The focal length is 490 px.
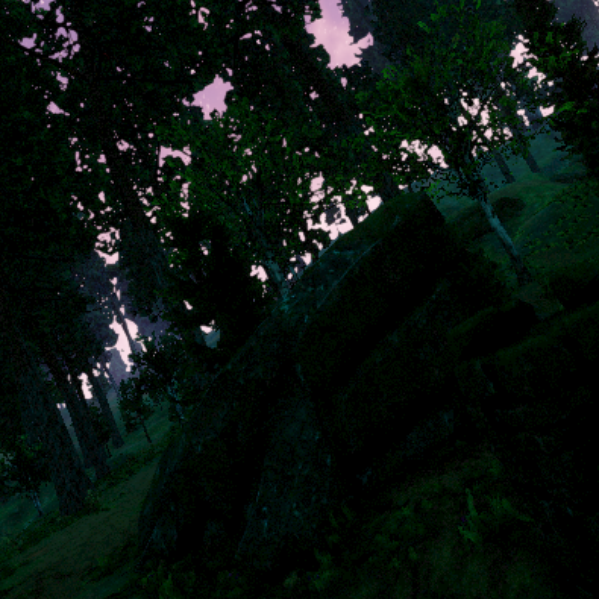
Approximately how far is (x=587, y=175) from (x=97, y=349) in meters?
41.8

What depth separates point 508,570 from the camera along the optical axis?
430cm

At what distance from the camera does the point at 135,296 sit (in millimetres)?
59268

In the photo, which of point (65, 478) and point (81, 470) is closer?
point (65, 478)

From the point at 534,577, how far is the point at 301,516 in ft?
13.2

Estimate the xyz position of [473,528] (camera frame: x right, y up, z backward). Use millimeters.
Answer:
(1773, -2293, -4954)

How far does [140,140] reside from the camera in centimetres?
3647

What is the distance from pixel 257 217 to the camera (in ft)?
98.6

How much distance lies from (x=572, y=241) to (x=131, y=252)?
4874cm

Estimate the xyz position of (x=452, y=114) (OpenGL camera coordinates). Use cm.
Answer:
(585, 709, -1783)

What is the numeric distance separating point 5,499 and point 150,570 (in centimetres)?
4023

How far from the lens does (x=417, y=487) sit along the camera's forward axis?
7113 millimetres

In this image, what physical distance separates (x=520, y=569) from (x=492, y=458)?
2921 mm

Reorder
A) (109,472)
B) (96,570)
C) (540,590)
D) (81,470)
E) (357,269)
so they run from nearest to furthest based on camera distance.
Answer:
(540,590)
(357,269)
(96,570)
(81,470)
(109,472)

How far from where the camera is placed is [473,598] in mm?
4456

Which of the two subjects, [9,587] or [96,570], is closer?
[96,570]

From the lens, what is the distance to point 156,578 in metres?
8.07

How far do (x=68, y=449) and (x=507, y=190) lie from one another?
42775mm

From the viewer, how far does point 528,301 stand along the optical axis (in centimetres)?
1340

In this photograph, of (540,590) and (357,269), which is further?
(357,269)

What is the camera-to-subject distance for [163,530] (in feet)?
30.7

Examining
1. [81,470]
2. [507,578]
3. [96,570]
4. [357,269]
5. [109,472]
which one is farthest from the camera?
[109,472]

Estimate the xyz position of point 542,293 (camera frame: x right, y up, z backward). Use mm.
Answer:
(6615, 206, -12887)
